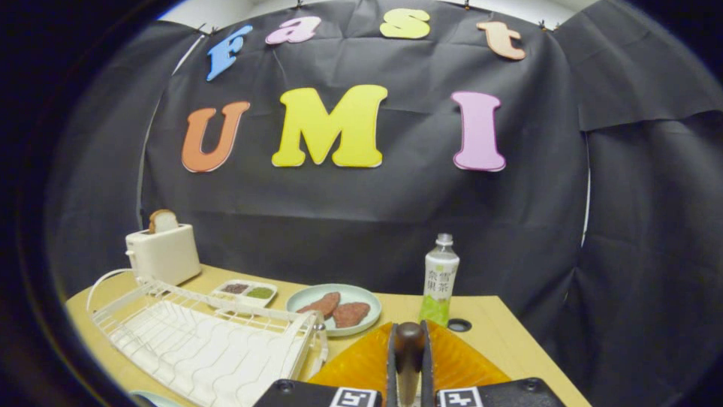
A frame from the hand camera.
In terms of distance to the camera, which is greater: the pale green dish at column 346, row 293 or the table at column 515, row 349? The more distant is the pale green dish.
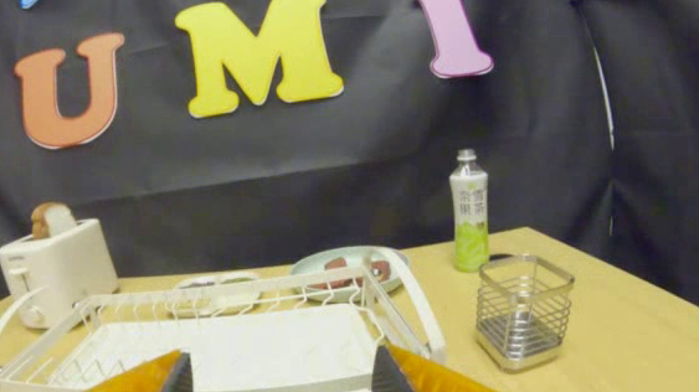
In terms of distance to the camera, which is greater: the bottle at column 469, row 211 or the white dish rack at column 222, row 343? The more distant is the bottle.
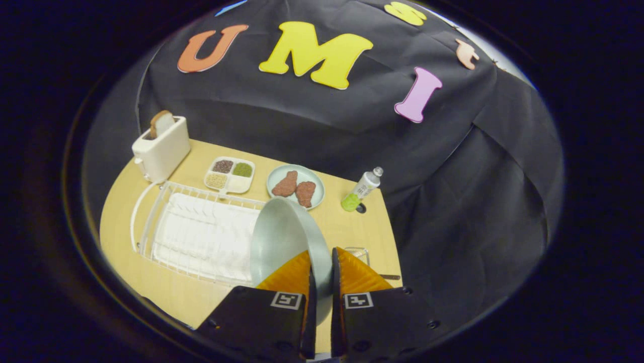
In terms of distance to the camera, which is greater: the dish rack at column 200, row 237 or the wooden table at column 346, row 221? The more distant is the wooden table.
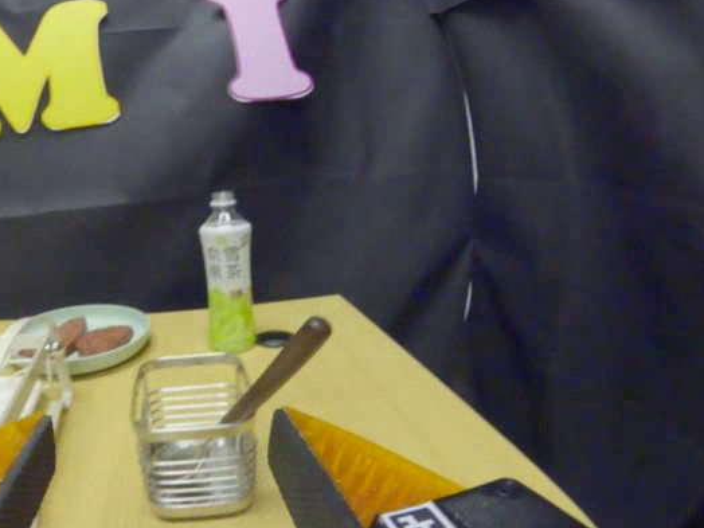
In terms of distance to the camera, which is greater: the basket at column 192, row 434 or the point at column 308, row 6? The more distant is the point at column 308, row 6.
